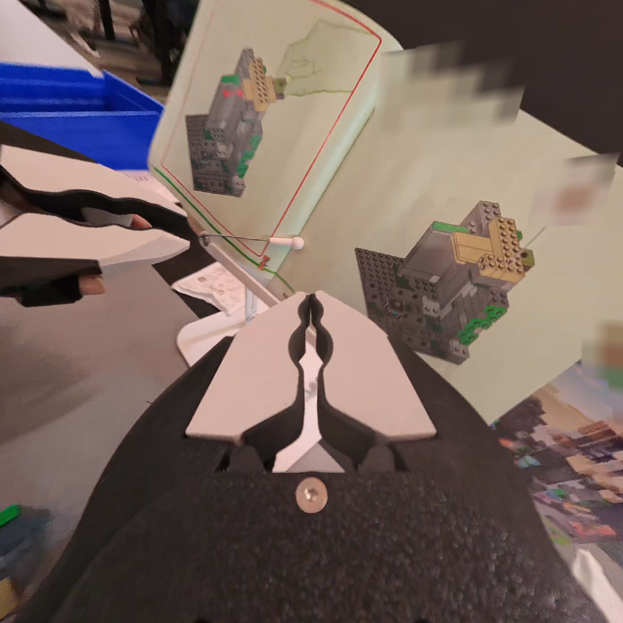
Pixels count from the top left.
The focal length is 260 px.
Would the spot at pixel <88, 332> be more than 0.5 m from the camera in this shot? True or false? False
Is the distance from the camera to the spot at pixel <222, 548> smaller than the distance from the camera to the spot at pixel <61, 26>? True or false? True
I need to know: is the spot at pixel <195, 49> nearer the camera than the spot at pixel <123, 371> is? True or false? True
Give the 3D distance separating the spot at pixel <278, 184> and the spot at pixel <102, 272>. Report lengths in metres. 0.130
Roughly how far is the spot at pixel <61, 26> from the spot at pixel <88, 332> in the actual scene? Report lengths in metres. 4.382
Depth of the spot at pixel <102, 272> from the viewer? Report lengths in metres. 0.159
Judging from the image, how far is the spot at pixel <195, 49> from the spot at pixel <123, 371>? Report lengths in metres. 0.331
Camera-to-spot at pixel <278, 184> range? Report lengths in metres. 0.196
